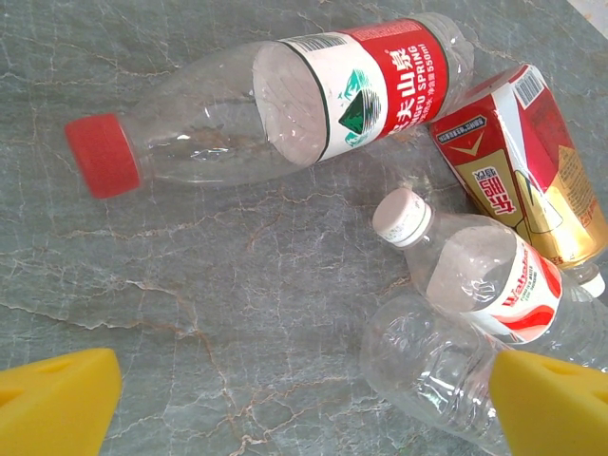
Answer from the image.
Within the frame, could more equal-width items be lined up side by side to the right of the white cap at column 402, row 216 than to its left? No
Quick one: tapping the red cap at column 98, row 142 to move it farther from the white cap at column 402, row 216. left or right side, as seen in the image? Right
If a portrait-mode effect kept the foreground crisp and blurred the background, which of the red cap at column 98, row 142 or the white cap at column 402, row 216 would end up sharper? The red cap
If only a small saucer is free to put one down on, which would fit on it more easily, the bottle at column 256, row 111 or the red cap at column 98, row 142? The red cap
Suppose the planner mirrors the frame horizontally. Which side, right or left, holds the red cap at column 98, row 142? Right
